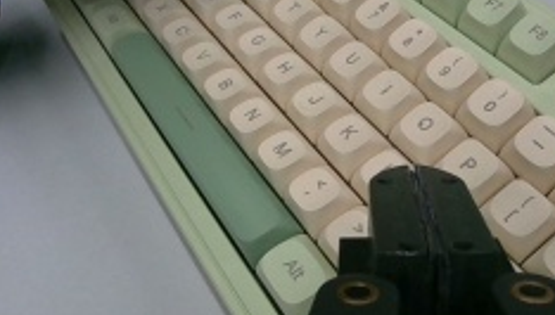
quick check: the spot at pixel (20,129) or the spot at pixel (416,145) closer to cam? Should be the spot at pixel (416,145).
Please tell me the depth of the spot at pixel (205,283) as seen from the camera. 176 mm from the camera.
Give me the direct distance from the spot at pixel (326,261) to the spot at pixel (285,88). About 64 mm.
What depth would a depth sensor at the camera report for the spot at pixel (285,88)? 177 mm.
